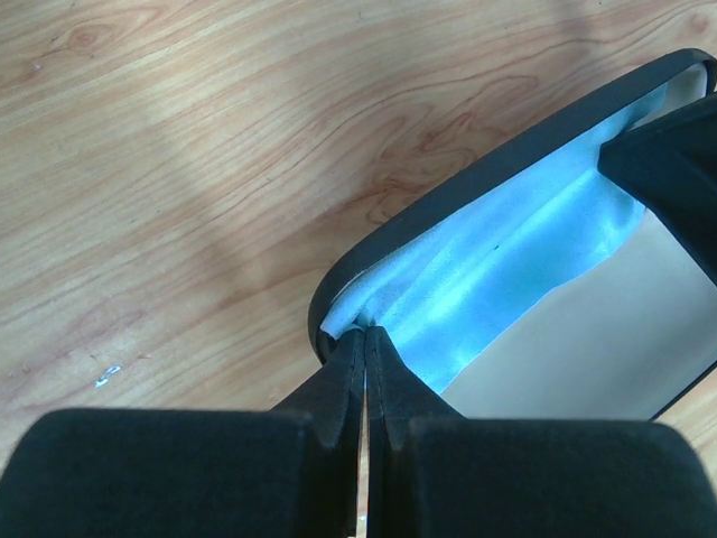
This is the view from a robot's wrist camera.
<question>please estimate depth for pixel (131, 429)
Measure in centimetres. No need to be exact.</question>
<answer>approximately 3 centimetres</answer>
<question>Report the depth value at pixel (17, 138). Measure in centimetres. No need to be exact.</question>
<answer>approximately 14 centimetres</answer>
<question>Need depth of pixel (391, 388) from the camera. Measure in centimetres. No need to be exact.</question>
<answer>approximately 9 centimetres</answer>
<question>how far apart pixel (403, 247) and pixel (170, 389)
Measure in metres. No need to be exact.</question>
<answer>approximately 0.09 metres</answer>
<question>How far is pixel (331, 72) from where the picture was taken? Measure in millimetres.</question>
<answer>approximately 158 millimetres</answer>
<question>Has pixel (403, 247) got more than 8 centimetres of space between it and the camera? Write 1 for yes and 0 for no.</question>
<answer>1</answer>
